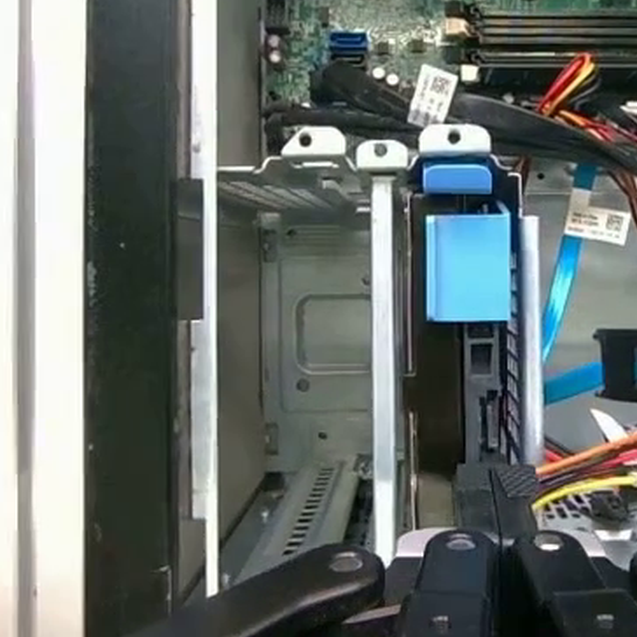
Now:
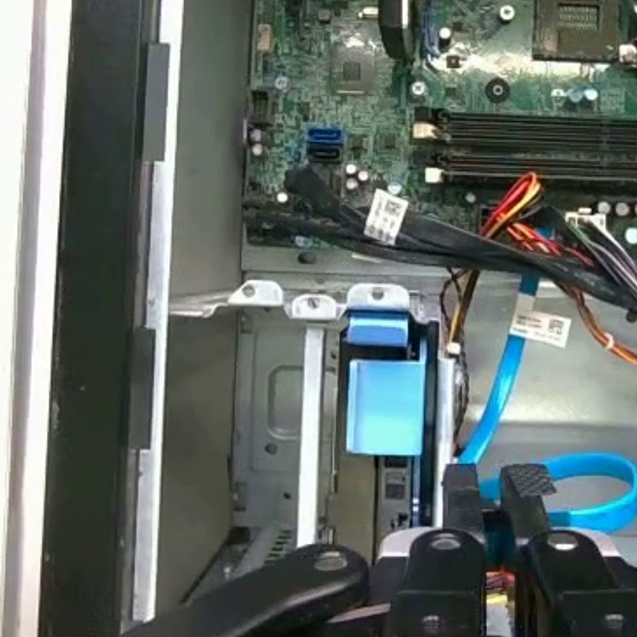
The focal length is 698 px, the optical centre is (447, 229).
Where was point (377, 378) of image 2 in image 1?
[457, 234]
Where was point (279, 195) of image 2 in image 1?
[302, 103]
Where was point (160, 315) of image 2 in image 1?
[207, 164]
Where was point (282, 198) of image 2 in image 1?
[307, 105]
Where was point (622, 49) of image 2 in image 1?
out of view
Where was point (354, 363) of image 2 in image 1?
[430, 218]
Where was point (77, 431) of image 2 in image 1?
[118, 297]
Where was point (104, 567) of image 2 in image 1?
[157, 456]
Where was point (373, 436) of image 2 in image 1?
[457, 299]
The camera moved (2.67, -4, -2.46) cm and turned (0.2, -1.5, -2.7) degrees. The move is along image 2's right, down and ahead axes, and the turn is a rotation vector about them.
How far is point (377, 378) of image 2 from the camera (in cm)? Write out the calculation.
Same point in image 1: (457, 234)
Lens distortion: small
Corrected for the turn = (457, 234) rotated by (-0.2, 1.5, 2.7) degrees = (475, 237)
Shift in y = 237 - 378 = -141 px
Pixels from centre = 237 - 229 = 8 px
Depth = (focal length × move down - pixels from centre × move ahead) / shift = (698 × (-4) - 8 × (-2.46)) / (-141) = (-2792 - (-19.68)) / (-141) = -2772.32 / (-141) = 19.7 cm
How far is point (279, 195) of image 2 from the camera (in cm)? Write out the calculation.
Same point in image 1: (302, 103)
Lens distortion: small
Corrected for the turn = (302, 103) rotated by (-0.2, 1.5, 2.7) degrees = (327, 100)
Shift in y = 100 - 195 = -95 px
Pixels from centre = 100 - 229 = -129 px
Depth = (focal length × move down - pixels from centre × move ahead) / shift = (698 × (-4) - (-129) × (-2.46)) / (-95) = (-2792 - 317.34) / (-95) = -3109.34 / (-95) = 32.7 cm
